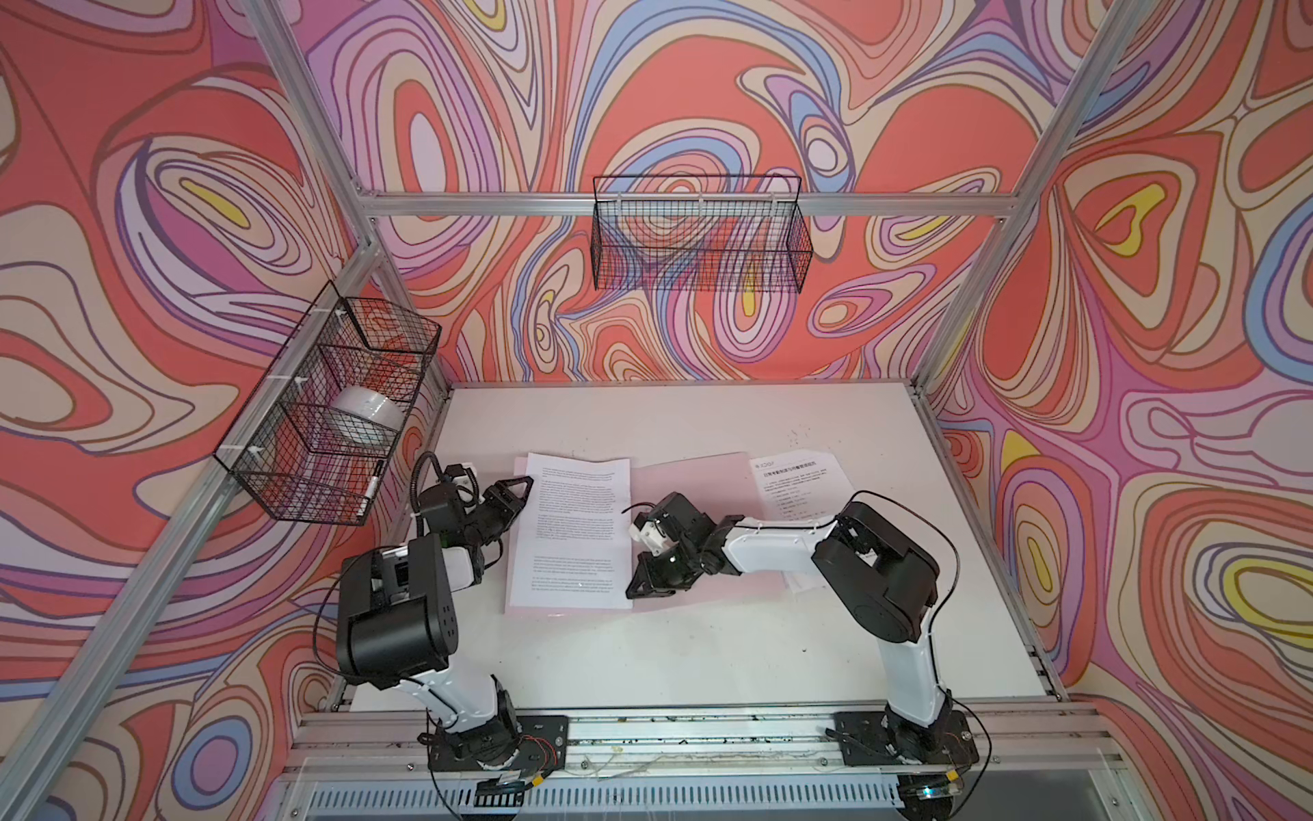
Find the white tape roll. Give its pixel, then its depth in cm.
(357, 411), 72.0 cm
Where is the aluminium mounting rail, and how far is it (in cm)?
(1065, 739), 76.7 cm
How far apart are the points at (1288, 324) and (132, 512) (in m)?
1.256
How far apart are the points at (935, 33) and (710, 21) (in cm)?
34.3
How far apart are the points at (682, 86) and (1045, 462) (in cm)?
88.3
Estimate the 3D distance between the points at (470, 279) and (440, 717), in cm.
82.5
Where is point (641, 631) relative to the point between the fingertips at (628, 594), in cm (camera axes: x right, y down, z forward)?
2.4, 5.6, -2.8
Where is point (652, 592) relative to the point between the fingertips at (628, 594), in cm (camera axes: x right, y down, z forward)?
4.4, -3.0, -8.8
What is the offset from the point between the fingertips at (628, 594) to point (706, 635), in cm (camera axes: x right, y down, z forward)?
13.6, 5.9, -3.5
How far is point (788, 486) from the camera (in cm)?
104.4
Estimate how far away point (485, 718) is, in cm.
62.7
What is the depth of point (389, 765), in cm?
72.8
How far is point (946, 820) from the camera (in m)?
0.691
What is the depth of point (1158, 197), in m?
0.676
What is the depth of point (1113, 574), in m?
0.746
